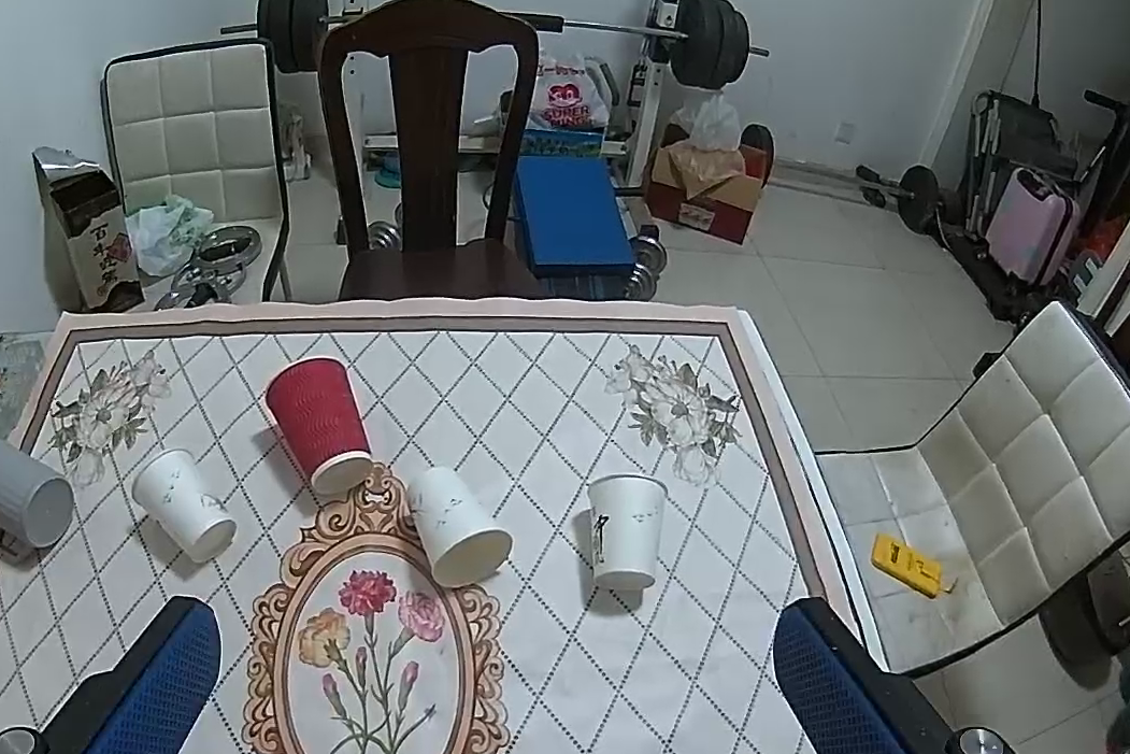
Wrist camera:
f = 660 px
Q1. From the camera's view, to catch the printed cup at (624, 499) before it topples sideways into the white cup at (170, 489), put the support on its left or right side?
A1. left

Q2. With only rightward moves allowed in the camera's view, which of the printed cup at (624, 499) or the white cup at (170, 489) should be moved to close the gap between them?
A2. the white cup

